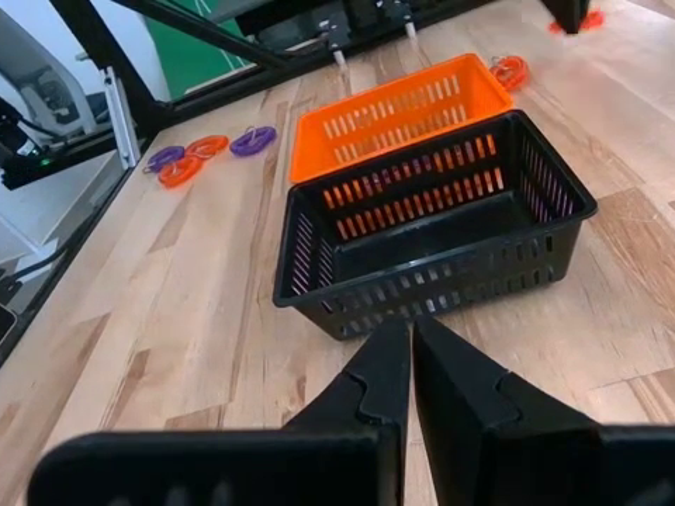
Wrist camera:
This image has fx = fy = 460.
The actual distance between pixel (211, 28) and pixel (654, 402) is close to 682 mm.
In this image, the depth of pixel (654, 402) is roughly 170 mm.
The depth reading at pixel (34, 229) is 2354 mm.
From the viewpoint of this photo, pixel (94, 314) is 384 mm away.
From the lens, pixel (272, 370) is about 263 mm away.
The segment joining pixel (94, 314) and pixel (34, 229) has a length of 2364 mm.
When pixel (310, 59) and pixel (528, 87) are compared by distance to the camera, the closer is pixel (528, 87).
